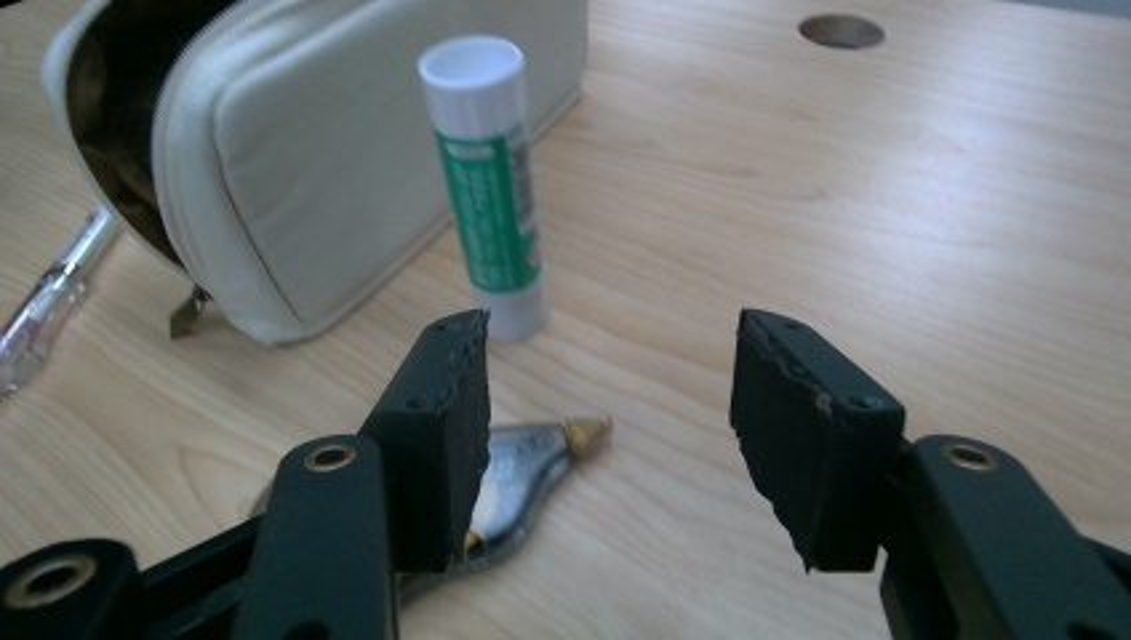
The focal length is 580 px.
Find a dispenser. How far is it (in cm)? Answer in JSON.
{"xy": [526, 486], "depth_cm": 15.7}
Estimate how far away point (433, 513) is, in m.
0.072
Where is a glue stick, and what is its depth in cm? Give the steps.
Pixel: (492, 180)
Edge pixels: (448, 191), (531, 184)
Size in pixels = √((531 − 448)² + (191 − 184)²) = 83 px
Real size ≈ 2.3 cm
Distance = focal length × real size / size in pixels = 580 × 2.3 / 83 = 16.1 cm
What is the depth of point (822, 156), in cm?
26.8
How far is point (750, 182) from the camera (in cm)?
25.8
